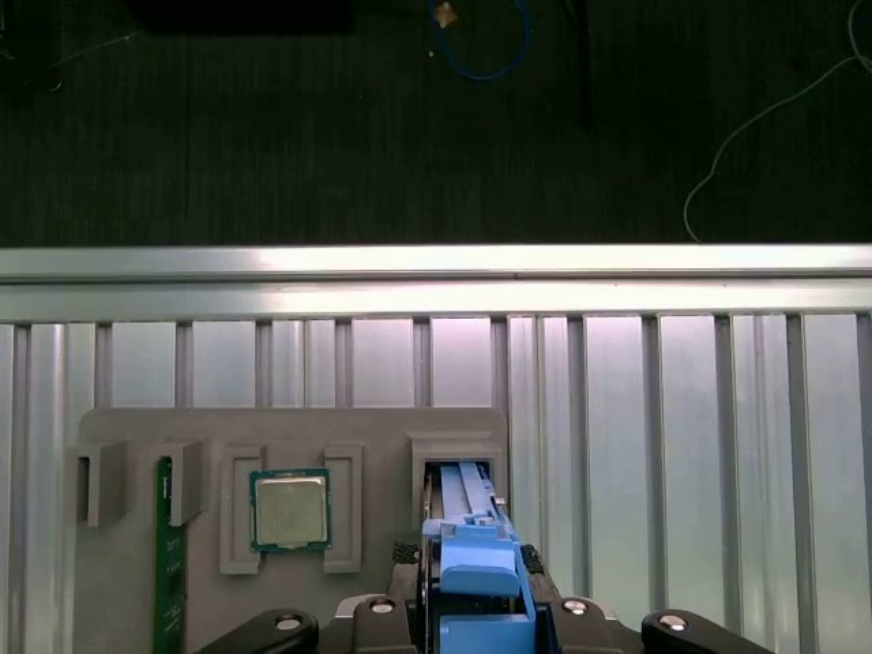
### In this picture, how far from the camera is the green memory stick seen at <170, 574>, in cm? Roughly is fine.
About 24 centimeters.

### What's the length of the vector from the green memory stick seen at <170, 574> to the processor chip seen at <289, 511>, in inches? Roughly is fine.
About 2 inches.

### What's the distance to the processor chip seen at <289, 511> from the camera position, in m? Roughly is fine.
About 0.25 meters.

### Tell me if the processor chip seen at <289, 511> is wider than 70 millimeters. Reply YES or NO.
NO.

